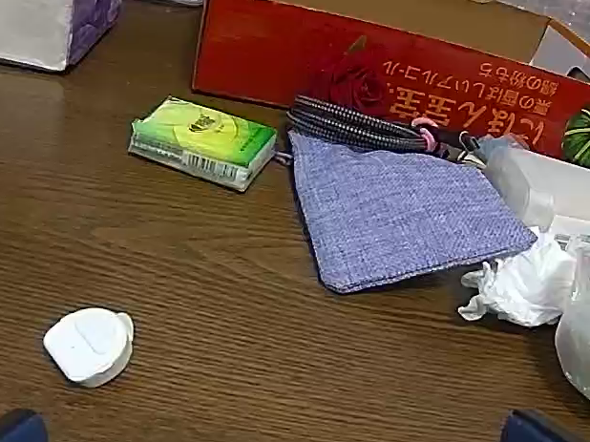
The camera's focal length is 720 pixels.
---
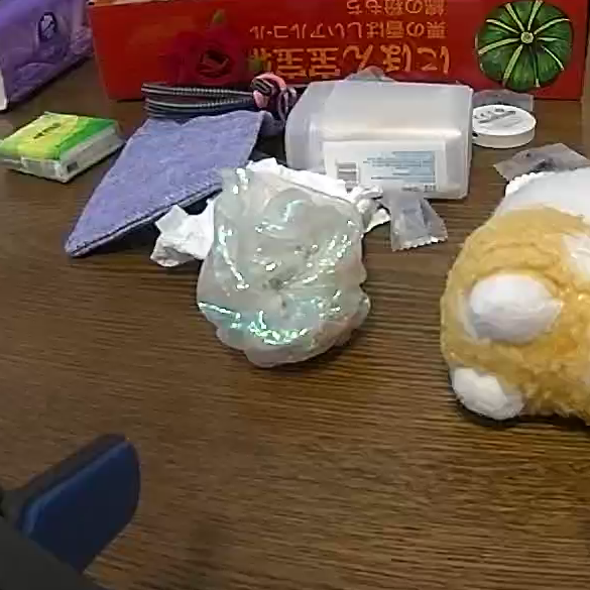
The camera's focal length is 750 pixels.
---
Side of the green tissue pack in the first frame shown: left.
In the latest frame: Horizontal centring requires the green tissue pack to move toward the right.
